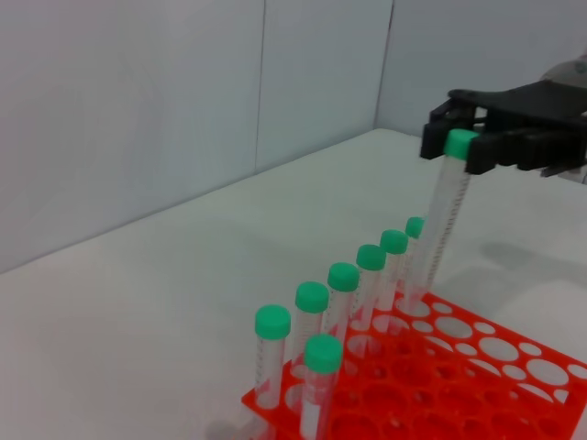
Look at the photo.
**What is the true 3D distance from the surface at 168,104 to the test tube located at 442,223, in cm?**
Approx. 36.4 cm

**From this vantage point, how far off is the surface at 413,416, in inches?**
Approx. 14.3 in

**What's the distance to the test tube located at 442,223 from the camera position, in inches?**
Approx. 16.4 in

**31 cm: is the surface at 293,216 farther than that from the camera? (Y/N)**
Y

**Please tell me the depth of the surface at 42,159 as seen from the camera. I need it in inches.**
Approx. 21.1 in

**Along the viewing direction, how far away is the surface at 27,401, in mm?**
Approx. 404 mm

